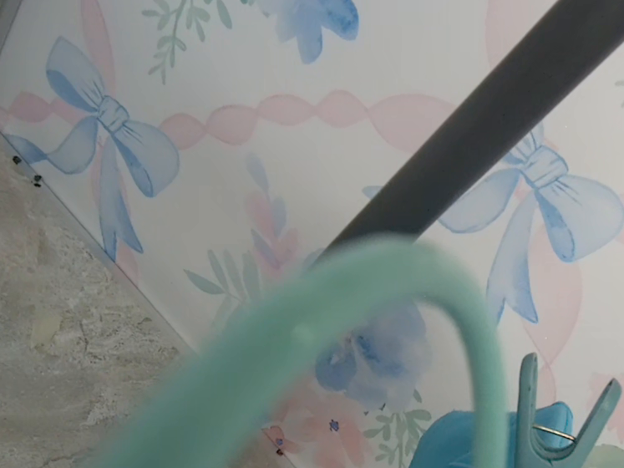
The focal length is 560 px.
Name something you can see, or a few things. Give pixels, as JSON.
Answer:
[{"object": "teal clothespin", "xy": [543, 453]}]

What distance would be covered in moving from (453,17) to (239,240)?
26.3 centimetres

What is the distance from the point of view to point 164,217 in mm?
585

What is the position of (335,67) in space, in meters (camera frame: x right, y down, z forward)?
(0.023, -0.118, 0.466)

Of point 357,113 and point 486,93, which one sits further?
point 357,113

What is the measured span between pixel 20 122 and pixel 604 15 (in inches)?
23.11

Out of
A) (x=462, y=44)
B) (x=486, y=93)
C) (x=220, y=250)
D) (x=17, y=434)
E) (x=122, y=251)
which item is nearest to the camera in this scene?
(x=486, y=93)

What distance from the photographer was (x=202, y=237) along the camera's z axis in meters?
0.572

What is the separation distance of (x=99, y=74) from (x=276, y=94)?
16.9 cm

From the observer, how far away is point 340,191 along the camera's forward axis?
1.610ft

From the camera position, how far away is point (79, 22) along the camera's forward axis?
56.9 centimetres

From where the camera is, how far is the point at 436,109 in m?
0.433

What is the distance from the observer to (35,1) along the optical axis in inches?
23.04

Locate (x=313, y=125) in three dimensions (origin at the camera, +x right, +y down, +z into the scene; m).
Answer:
(0.007, -0.080, 0.488)

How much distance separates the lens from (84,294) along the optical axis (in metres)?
0.571

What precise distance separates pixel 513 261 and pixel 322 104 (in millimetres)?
192

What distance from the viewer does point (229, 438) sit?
0.074 m

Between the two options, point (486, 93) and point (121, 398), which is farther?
point (121, 398)
